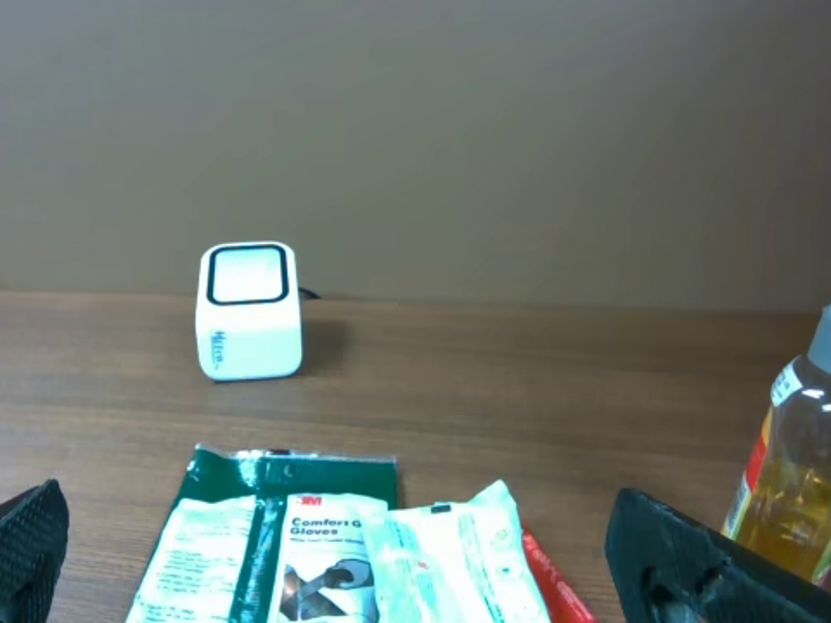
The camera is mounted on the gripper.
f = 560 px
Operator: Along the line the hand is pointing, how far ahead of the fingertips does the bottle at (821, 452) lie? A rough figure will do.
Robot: 12 cm
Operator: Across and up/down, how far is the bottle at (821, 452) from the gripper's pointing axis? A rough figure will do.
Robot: right by 20 cm, down by 8 cm
